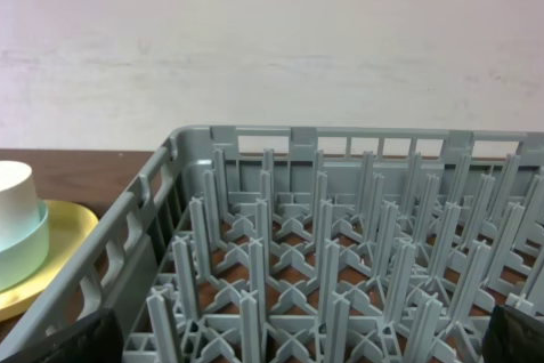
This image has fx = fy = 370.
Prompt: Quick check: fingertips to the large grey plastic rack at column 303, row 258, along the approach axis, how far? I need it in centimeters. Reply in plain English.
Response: 22.8cm.

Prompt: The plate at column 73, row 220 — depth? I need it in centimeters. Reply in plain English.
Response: It's roughly 41.7cm from the lens.

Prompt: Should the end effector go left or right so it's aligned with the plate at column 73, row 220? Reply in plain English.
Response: Confirmed: left.

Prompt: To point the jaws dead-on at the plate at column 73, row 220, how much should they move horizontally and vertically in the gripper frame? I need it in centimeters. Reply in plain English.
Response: The sideways and vertical offset from the gripper's axis to the plate at column 73, row 220 is 25.5cm to the left and 12.0cm down.

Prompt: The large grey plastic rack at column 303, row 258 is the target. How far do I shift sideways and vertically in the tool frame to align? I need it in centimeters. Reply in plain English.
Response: Move the gripper 0.5cm to the right and 12.3cm down.

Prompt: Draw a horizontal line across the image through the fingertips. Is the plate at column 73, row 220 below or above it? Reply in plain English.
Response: In the image, the plate at column 73, row 220 is above the fingertips.

